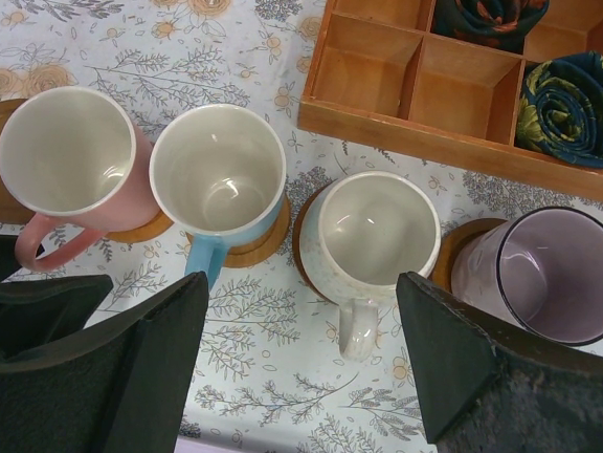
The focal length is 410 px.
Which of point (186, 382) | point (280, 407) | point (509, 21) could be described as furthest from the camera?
point (509, 21)

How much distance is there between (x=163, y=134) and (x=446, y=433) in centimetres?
21.5

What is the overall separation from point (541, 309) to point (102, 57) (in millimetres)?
440

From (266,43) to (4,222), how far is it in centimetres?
27.5

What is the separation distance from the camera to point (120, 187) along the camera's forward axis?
9.44 inches

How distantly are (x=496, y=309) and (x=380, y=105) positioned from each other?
0.674 feet

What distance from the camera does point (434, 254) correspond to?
0.255 metres

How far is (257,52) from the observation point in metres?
0.384

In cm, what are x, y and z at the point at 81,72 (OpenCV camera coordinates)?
(-20.0, -14.0, 37.2)

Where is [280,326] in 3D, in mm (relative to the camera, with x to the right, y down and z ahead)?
(-18, 81, 333)

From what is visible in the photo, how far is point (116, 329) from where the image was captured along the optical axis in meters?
0.090

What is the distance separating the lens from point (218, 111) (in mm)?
255

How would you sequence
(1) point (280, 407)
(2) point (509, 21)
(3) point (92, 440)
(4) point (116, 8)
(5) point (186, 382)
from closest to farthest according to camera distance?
(3) point (92, 440) < (5) point (186, 382) < (1) point (280, 407) < (2) point (509, 21) < (4) point (116, 8)

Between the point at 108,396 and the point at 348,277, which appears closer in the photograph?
the point at 108,396

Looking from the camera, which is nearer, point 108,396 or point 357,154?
point 108,396

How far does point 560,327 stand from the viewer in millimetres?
285

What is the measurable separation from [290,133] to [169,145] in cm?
14.0

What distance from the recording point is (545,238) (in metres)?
0.306

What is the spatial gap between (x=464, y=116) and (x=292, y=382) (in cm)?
27.8

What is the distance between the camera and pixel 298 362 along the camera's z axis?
1.076ft

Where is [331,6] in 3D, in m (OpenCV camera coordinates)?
(0.025, -0.183, 0.342)

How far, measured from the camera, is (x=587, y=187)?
1.132 feet

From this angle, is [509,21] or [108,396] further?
[509,21]
